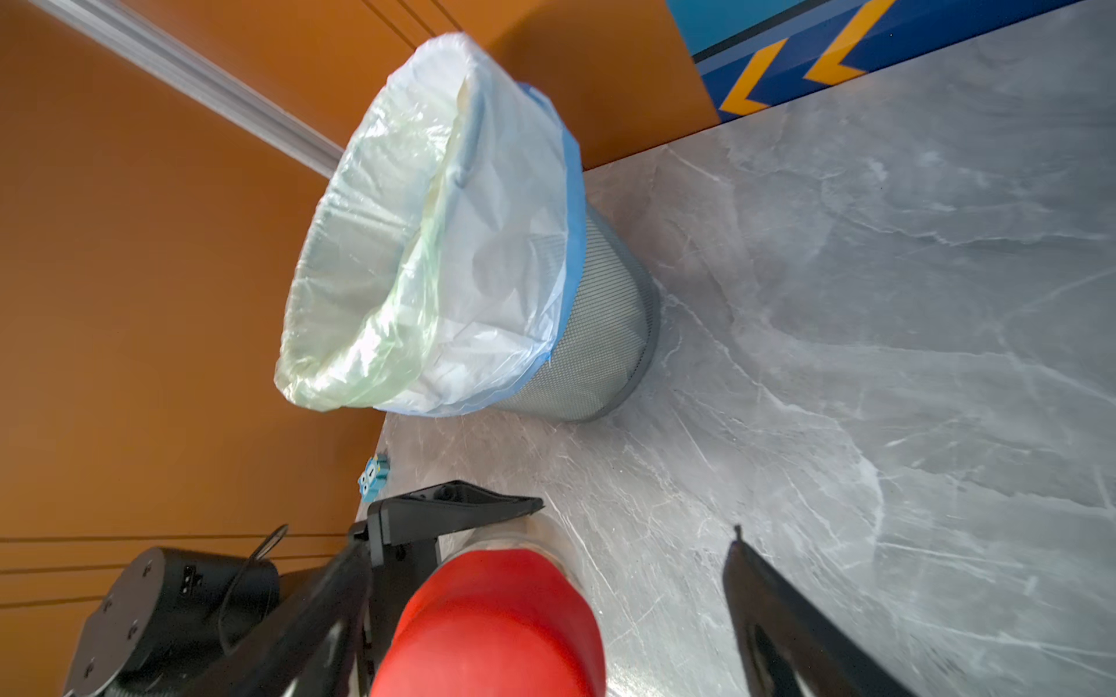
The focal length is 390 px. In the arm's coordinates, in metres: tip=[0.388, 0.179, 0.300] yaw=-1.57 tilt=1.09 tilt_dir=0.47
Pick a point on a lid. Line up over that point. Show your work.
Lid: pixel (495, 622)
Going straight down, the gripper lands at: (800, 552)
Gap right in the picture ≈ -0.022 m
Gap up in the picture ≈ -0.014 m
Picture right, in the arm's axes = (cos(yaw), sin(yaw)) = (cos(-1.57), sin(-1.57)) = (0.001, -1.000)
Picture up, in the arm's axes = (-sin(yaw), cos(yaw)) = (1.000, 0.001)
Move = gap right × picture right + gap up × picture up = -0.022 × (0.001, -1.000) + (-0.014) × (1.000, 0.001) = (-0.014, 0.022) m
New position = tip + move = (0.388, 0.179) + (-0.014, 0.022) = (0.374, 0.201) m
Length of the move = √((-0.014)² + 0.022²) = 0.026 m
Already lined up (within 0.02 m)? 0.026 ≥ 0.02, so no
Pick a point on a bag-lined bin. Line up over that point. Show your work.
Bag-lined bin: pixel (460, 242)
Going straight down, the gripper lands at: (800, 552)
Gap right in the picture ≈ -0.076 m
Gap up in the picture ≈ 0.139 m
Picture right, in the arm's axes = (cos(yaw), sin(yaw)) = (cos(-1.57), sin(-1.57)) = (0.001, -1.000)
Picture up, in the arm's axes = (-sin(yaw), cos(yaw)) = (1.000, 0.001)
Move = gap right × picture right + gap up × picture up = -0.076 × (0.001, -1.000) + 0.139 × (1.000, 0.001) = (0.139, 0.076) m
New position = tip + move = (0.388, 0.179) + (0.139, 0.076) = (0.527, 0.255) m
Length of the move = √(0.139² + 0.076²) = 0.158 m
Already lined up (within 0.02 m)? 0.158 ≥ 0.02, so no
